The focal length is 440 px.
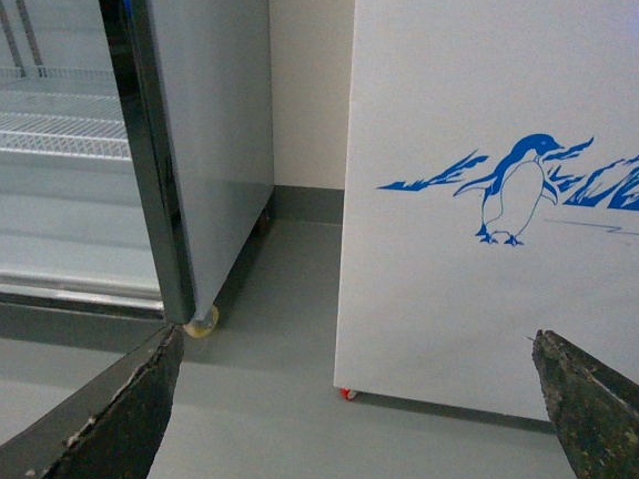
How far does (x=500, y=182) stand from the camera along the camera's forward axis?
420 millimetres

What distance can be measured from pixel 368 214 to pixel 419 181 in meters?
0.062

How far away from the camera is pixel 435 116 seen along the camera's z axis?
1.300 ft

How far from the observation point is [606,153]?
0.390 meters

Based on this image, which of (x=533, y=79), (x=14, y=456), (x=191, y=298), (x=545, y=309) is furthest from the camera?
(x=191, y=298)

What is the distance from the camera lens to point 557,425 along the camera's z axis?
90 millimetres

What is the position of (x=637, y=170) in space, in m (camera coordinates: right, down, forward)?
(0.281, -0.061, 0.391)

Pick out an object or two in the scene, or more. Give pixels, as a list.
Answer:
- taller grey cabinet (202, 144)

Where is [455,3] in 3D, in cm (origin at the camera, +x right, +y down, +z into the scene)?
(10.6, -18.4, 34.8)

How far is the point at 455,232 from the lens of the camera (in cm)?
45.5

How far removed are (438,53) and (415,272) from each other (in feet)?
0.740

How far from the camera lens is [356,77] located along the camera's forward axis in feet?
1.311

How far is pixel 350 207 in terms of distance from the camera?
0.470 meters

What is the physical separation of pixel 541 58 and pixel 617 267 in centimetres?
23.1

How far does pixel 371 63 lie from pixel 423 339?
32.9 centimetres

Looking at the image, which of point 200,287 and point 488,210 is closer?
point 488,210

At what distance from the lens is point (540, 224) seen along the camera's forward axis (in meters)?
0.435

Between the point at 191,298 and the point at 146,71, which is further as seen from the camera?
the point at 191,298
